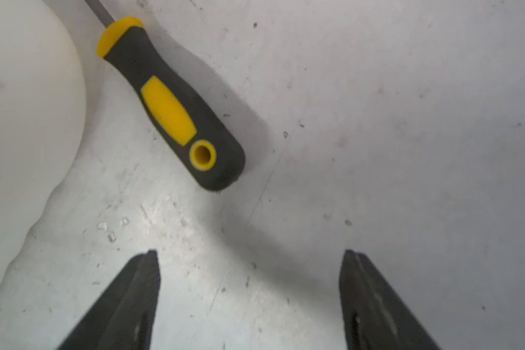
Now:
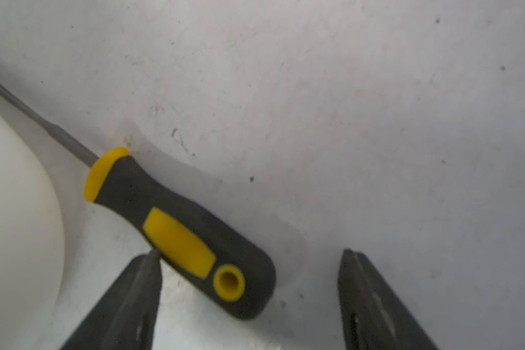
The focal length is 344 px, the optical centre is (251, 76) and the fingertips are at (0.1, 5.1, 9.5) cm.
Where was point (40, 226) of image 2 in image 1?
[64, 77]
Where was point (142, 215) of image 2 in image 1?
[142, 80]
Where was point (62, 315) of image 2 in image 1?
[84, 165]
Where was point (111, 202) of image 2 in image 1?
[117, 61]
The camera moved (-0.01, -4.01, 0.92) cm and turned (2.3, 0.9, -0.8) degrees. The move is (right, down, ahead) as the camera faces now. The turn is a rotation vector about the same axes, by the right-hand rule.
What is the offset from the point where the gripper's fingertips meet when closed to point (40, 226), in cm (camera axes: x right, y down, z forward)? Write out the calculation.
In image 1: (64, 77)
Lens distortion: small
Corrected for the turn = (64, 77) rotated by (-2.3, -0.9, 0.8) degrees = (57, 88)
Parallax in y = 88 - 226 = -138 px
Pixels from centre = 88 - 76 = 12 px
Depth = (focal length * move down - pixels from centre * move ahead) / parallax = (344 * (-4.01) - 12 * 0.92) / (-138) = (-1379.44 - 11.04) / (-138) = -1390.48 / (-138) = 10.1 cm
Right of the camera ≈ -6.2 cm
Down from the camera ≈ 4.1 cm
Offset = (right, down, depth) - fingertips = (-6.2, 4.1, 10.1) - (0.1, 5.1, 9.5) = (-6.3, -1.0, 0.6) cm
Would closing now pinch that exact spot? no
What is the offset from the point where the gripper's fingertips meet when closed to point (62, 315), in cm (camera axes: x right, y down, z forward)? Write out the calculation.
In image 1: (84, 165)
Lens distortion: small
Corrected for the turn = (84, 165) rotated by (-2.3, -0.9, 0.8) degrees = (74, 178)
Parallax in y = 178 - 315 = -137 px
Pixels from centre = 178 - 76 = 102 px
Depth = (focal length * move down - pixels from centre * move ahead) / parallax = (344 * (-4.01) - 102 * 0.92) / (-137) = (-1379.44 - 93.84) / (-137) = -1473.28 / (-137) = 10.8 cm
Right of the camera ≈ -6.0 cm
Down from the camera ≈ 7.0 cm
Offset = (right, down, depth) - fingertips = (-6.0, 7.0, 10.8) - (0.1, 5.1, 9.5) = (-6.1, 1.9, 1.3) cm
Would closing now pinch that exact spot? no
